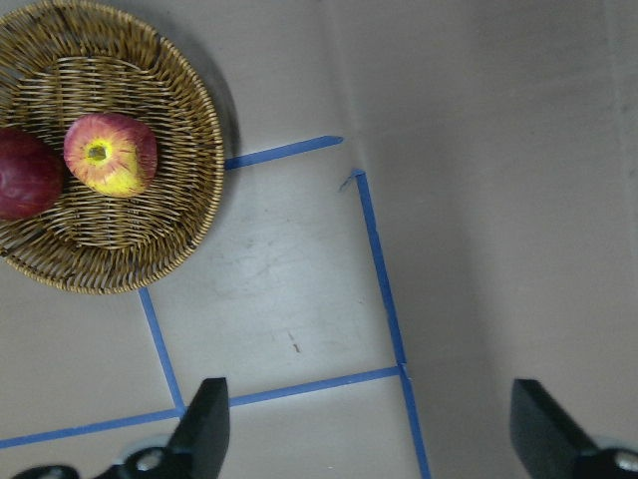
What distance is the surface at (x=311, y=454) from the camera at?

Looks like 0.505 m.

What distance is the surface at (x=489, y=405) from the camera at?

Looks like 0.481 m.

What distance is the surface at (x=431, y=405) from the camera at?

Looks like 0.483 m.

